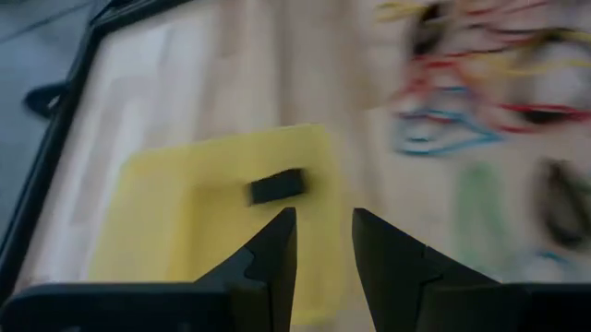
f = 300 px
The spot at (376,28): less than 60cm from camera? yes
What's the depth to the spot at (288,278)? ~8cm
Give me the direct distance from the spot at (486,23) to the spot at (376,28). ~10cm
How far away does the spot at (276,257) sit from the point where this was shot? ~7cm
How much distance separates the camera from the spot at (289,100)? ~31cm
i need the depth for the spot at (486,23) ~27cm
